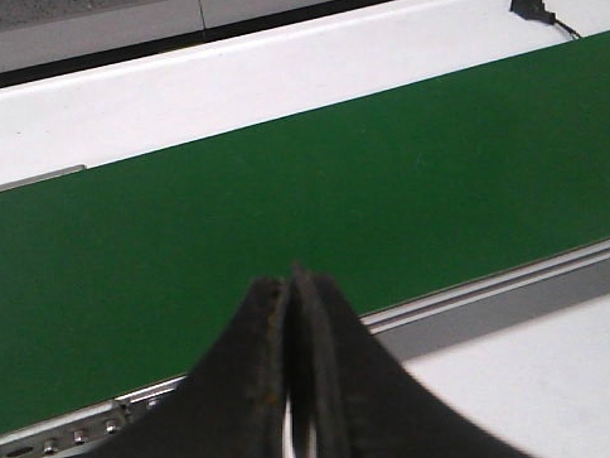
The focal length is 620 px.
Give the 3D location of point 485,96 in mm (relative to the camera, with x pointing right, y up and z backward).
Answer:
(118, 86, -401)

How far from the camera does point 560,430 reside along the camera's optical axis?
13.76 inches

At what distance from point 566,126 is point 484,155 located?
0.057 metres

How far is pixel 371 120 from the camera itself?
0.393m

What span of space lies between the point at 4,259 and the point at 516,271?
27.7cm

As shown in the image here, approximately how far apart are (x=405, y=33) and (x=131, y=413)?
39.8 centimetres

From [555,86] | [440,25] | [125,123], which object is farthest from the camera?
[440,25]

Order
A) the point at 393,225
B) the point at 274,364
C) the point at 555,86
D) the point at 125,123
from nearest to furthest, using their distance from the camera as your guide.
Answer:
the point at 274,364 < the point at 393,225 < the point at 555,86 < the point at 125,123

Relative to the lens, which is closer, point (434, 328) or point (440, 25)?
point (434, 328)

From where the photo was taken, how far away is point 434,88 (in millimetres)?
407

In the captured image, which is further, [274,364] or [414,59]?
[414,59]

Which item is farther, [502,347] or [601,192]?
[502,347]

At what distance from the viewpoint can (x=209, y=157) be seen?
381 mm

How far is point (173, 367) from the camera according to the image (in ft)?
0.997

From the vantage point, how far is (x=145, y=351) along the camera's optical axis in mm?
310

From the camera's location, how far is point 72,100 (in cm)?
51.2

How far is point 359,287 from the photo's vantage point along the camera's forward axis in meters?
0.326

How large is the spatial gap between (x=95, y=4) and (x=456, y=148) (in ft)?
1.041

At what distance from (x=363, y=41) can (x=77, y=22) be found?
246 millimetres

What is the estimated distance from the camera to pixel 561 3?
562 mm

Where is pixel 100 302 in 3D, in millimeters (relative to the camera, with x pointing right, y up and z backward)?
(-107, -38, -326)

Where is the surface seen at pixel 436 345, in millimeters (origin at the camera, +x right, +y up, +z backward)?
(78, -68, -378)

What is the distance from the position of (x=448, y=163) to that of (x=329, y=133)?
0.075 m
